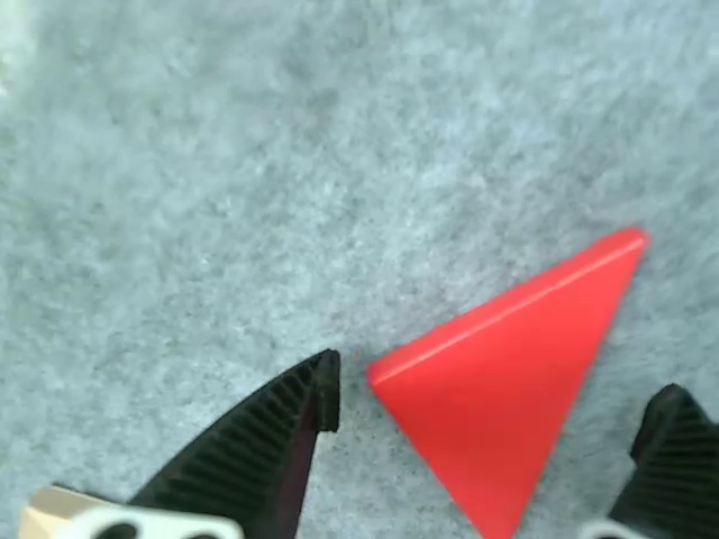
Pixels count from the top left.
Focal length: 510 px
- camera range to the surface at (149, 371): 13 centimeters
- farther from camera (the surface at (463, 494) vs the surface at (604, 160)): The surface at (463, 494)
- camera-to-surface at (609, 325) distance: 12 centimeters
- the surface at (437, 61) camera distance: 10 centimeters
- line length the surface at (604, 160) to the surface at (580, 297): 3 centimeters
